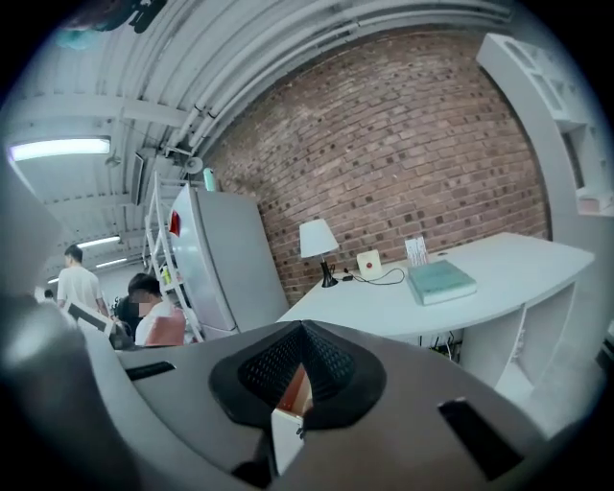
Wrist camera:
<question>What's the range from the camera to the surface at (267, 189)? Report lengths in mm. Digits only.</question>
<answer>1043</answer>
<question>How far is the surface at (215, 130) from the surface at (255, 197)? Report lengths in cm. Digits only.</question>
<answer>109.3</answer>
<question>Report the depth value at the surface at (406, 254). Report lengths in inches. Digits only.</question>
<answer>28.3</answer>
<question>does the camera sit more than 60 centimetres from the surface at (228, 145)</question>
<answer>Yes.</answer>
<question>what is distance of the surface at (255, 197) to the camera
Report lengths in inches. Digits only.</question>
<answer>43.5</answer>
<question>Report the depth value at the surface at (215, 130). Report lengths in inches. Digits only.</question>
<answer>47.2</answer>
